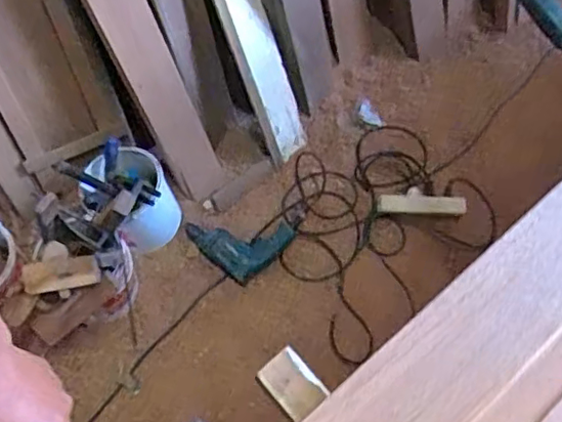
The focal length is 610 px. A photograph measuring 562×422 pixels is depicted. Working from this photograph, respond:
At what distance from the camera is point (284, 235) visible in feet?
4.837

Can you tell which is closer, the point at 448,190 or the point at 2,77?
the point at 2,77

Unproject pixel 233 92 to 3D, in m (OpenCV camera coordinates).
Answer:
(-0.117, -0.294, 1.522)

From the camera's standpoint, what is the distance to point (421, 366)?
21.57 inches

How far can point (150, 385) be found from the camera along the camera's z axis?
1.318 meters

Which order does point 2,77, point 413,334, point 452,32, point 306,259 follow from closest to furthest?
1. point 413,334
2. point 2,77
3. point 306,259
4. point 452,32

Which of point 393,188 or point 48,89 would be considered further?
point 393,188

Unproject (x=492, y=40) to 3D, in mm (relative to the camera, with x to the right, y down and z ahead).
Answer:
(610, -491, 1766)

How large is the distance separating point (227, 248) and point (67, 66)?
536mm

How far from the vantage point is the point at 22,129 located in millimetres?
1364

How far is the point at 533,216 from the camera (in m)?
0.621

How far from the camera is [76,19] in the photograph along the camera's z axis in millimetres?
1266

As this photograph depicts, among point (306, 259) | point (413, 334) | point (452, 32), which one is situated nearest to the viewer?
point (413, 334)

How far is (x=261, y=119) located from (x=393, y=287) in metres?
0.527

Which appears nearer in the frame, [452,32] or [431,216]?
[431,216]

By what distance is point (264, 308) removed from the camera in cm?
139.1

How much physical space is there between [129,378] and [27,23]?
772 millimetres

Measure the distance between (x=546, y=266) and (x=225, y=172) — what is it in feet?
3.350

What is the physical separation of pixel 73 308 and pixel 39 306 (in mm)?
64

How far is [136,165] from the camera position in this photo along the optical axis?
139.1cm

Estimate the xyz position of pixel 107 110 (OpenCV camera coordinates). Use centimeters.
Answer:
(-39.8, -23.2, 140.7)

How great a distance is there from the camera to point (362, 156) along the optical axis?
1.548 m

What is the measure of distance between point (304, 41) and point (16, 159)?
0.770 m
